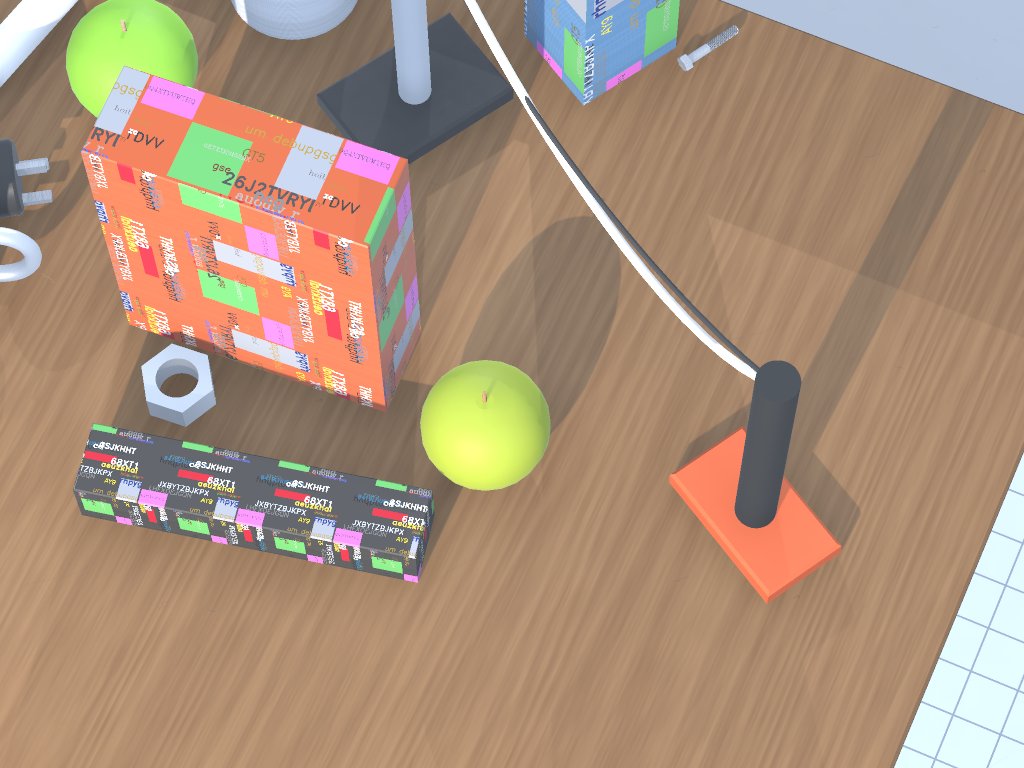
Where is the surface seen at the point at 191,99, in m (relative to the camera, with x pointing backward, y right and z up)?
(-1.593, -0.169, 0.150)

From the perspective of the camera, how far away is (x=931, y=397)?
1749mm

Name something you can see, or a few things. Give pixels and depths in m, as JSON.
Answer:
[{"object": "box", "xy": [255, 502], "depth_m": 1.682}]

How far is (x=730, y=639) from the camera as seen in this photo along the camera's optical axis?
168.8 centimetres

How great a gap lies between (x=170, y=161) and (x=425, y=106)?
27.3cm

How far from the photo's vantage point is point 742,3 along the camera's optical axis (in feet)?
8.361

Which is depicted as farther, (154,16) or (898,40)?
(898,40)

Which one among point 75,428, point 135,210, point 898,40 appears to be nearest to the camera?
point 135,210

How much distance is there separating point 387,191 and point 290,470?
0.657 feet

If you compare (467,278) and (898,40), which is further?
(898,40)

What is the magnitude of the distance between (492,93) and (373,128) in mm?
75

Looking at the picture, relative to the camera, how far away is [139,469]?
1.691 m

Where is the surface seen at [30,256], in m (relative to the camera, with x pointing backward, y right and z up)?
(-1.733, -0.276, 0.073)

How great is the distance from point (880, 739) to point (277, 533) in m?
0.352

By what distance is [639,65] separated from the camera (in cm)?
183.4

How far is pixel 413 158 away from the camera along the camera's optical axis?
1810 mm

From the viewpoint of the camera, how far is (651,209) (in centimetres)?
180.1

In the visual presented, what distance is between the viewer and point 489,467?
1.678 m
